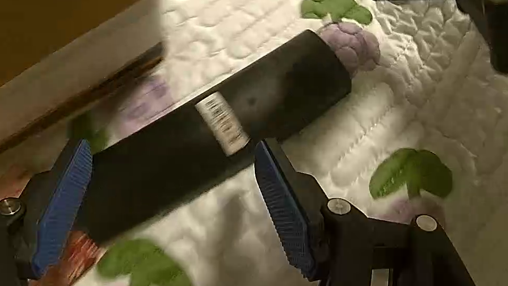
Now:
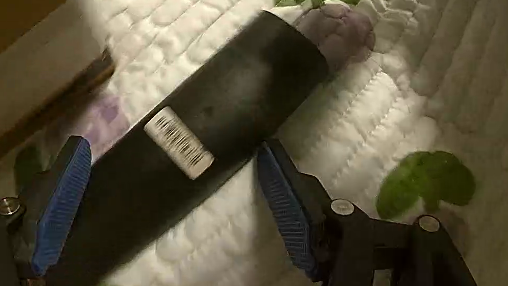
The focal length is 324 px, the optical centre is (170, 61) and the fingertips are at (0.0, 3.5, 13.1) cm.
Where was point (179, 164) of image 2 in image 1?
[220, 140]
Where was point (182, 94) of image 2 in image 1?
[230, 84]
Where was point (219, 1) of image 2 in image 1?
[255, 10]
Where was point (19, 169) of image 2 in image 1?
[73, 133]
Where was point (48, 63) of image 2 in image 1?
[113, 48]
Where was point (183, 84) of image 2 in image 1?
[231, 77]
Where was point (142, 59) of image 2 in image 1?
[188, 51]
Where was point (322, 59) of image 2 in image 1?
[342, 66]
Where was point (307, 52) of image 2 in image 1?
[333, 61]
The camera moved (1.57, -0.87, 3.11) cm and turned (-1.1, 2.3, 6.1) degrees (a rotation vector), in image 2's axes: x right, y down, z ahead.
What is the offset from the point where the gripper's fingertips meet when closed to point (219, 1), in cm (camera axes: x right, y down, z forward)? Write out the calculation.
Same point in image 1: (255, 10)
Lens distortion: too large to triangulate
Depth by eye ≈ 15.8 cm
Right of the camera = (x - centre x) * depth / focal length = (219 - 170) * 15.8 / 324 = 2.4 cm
Down from the camera = (y - centre y) * depth / focal length = (1 - 61) * 15.8 / 324 = -2.9 cm
Offset = (right, down, depth) - fingertips = (2.4, -2.9, 15.8) - (0.0, 3.5, 13.1) = (2.4, -6.4, 2.7) cm
Between the fingers? no
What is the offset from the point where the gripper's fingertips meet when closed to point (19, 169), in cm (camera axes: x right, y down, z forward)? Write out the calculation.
Same point in image 1: (73, 133)
Lens distortion: too large to triangulate
Depth by eye ≈ 13.5 cm
Right of the camera ≈ -7.2 cm
Down from the camera ≈ 5.1 cm
Offset = (right, down, depth) - fingertips = (-7.2, 5.1, 13.5) - (0.0, 3.5, 13.1) = (-7.2, 1.6, 0.4) cm
Between the fingers? no
